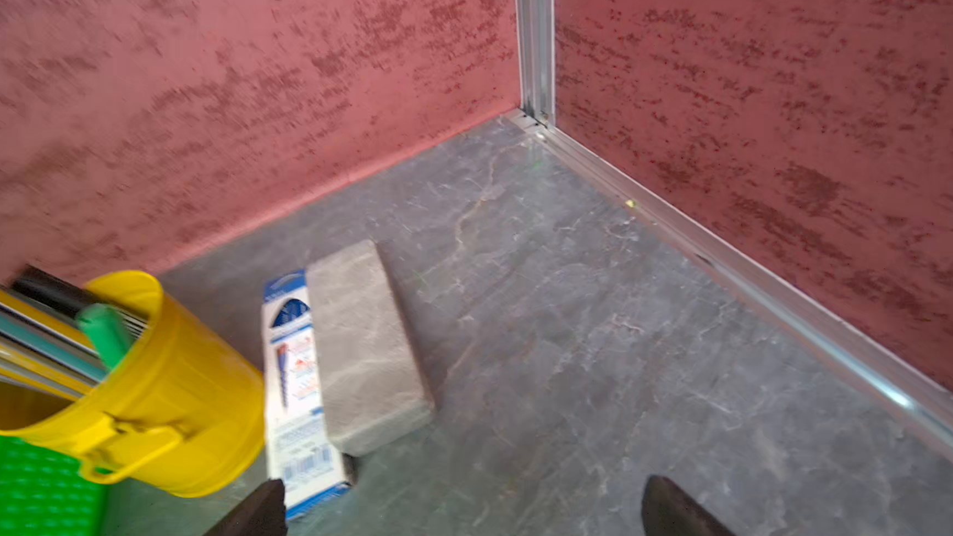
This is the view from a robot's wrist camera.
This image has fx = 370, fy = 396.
Figure out whether the green basket @ column 19, row 521 lies left or right of the hand.
Answer: Left
Along the approach vector, what's the offset from the TCP to the green basket @ column 19, row 521?
Answer: Around 6.3cm
Self-check: in my camera frame, up or down to aim at the green basket @ column 19, row 521?
Answer: Down
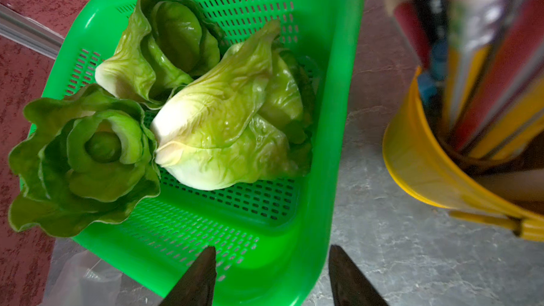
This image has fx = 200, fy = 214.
Figure out whether the yellow cup @ column 422, row 169 lies left or right of the hand.
Answer: Right
Along the approach vector, what's the offset from the TCP to the yellow cup @ column 422, row 169?
Answer: Around 3.3cm
Self-check: in my camera frame, up or down to aim at the yellow cup @ column 422, row 169?
Answer: Up
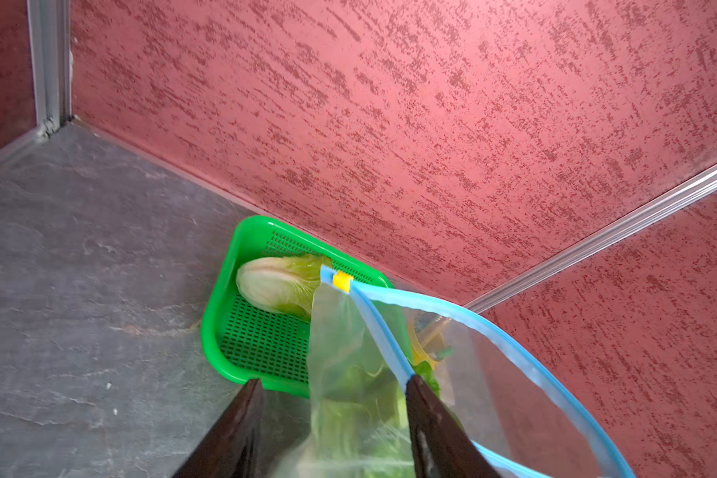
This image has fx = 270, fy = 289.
Figure out whether the green basket @ column 253, row 341 lies left or right of the hand.
Answer: Left
Along the approach vector, what's the offset from the TCP to the green basket @ column 253, row 341?
Answer: Around 26.1cm
